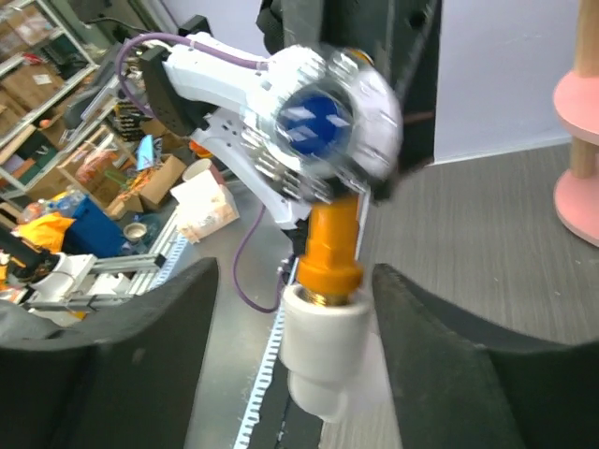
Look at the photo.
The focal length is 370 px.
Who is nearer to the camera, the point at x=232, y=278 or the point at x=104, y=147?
The nearer one is the point at x=232, y=278.
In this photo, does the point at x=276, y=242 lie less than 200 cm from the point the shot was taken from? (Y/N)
Y.
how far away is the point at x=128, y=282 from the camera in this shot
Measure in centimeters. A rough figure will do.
The point at x=128, y=282 sits about 89 cm away.
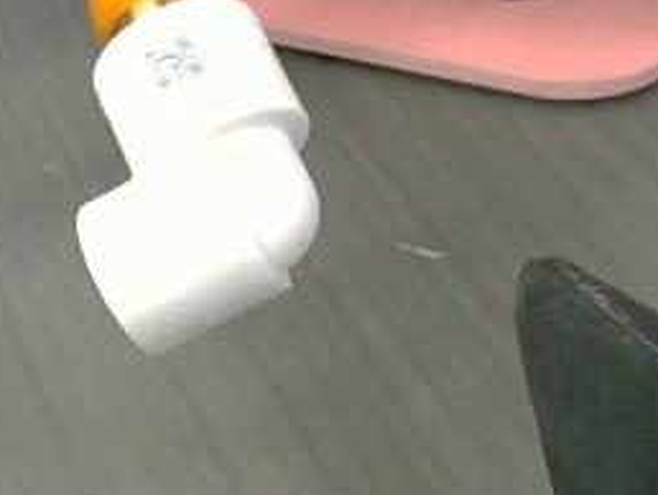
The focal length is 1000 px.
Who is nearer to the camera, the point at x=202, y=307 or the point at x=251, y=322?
The nearer one is the point at x=202, y=307.
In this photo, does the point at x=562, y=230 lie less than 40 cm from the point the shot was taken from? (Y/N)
N.
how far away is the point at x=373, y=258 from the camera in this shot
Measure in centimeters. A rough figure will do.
The point at x=373, y=258 sits about 53 cm away.
